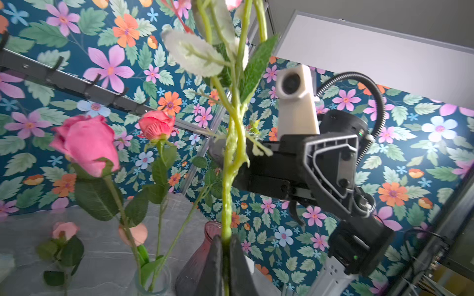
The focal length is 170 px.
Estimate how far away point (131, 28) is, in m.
0.49
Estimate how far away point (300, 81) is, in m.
0.18
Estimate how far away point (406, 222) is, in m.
0.64
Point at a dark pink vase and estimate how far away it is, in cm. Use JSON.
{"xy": [188, 278], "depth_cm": 51.2}
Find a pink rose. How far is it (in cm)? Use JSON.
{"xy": [84, 140], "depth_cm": 15.4}
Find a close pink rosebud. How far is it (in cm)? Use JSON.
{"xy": [157, 123], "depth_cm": 22.4}
